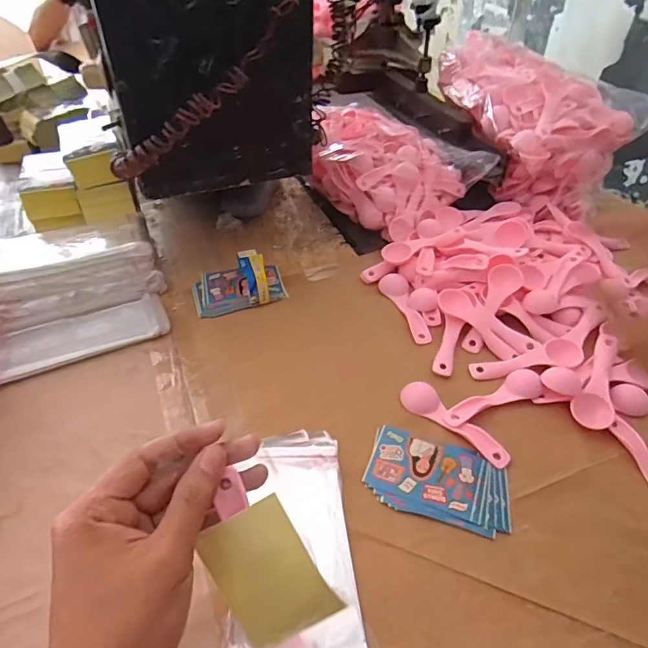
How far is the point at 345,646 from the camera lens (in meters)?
0.321

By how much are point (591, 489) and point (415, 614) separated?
188 millimetres

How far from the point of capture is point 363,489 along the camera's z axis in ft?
1.308

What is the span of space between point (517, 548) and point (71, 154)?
1.943 ft

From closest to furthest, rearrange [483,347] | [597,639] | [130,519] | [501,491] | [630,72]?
[130,519] → [597,639] → [501,491] → [483,347] → [630,72]

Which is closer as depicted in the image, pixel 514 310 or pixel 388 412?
pixel 388 412

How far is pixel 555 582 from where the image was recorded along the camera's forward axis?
0.355 m

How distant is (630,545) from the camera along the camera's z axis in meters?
0.379

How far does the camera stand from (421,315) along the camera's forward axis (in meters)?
0.543

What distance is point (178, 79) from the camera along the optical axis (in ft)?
1.512

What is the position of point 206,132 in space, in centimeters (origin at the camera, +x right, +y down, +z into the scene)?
(-12.5, -20.4, 50.6)

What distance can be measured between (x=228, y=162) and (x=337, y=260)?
0.185 meters

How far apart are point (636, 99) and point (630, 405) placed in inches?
17.88

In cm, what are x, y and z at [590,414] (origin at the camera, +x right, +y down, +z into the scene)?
(24.6, 8.3, 44.0)

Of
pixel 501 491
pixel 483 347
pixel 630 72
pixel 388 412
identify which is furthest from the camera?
pixel 630 72

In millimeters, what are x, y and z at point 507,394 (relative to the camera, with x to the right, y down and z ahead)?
(178, 69, 463)

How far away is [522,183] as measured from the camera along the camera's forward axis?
67.6 cm

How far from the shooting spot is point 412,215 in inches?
25.39

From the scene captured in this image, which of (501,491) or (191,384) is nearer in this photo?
(501,491)

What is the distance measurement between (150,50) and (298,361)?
0.325 m

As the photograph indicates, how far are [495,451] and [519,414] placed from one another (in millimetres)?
51

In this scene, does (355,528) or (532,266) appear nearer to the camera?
(355,528)

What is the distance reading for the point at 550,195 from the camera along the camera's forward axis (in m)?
0.668
